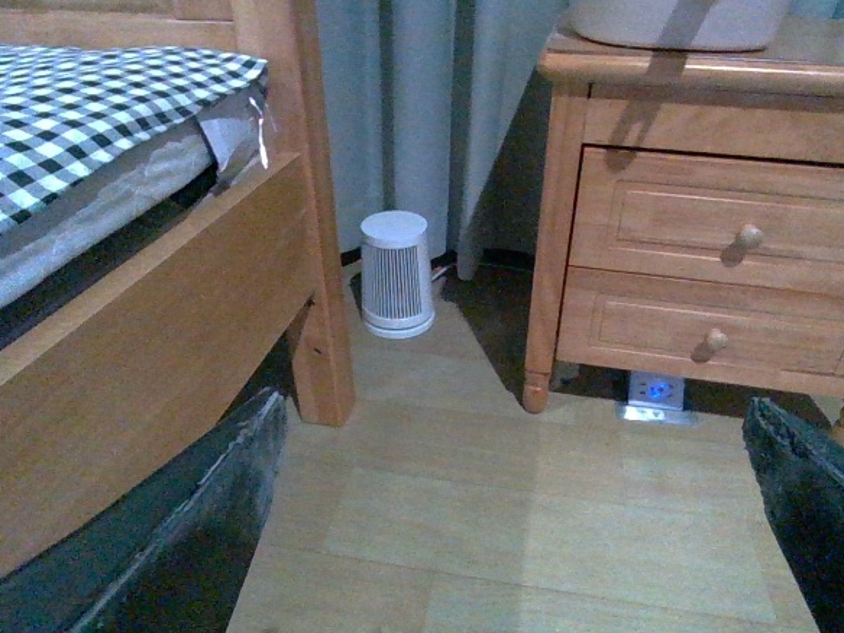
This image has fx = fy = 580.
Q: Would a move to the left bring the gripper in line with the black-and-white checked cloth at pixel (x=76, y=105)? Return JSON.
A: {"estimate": true}
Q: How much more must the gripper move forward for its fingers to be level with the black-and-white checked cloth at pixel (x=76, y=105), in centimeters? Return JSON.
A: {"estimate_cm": 29.2}
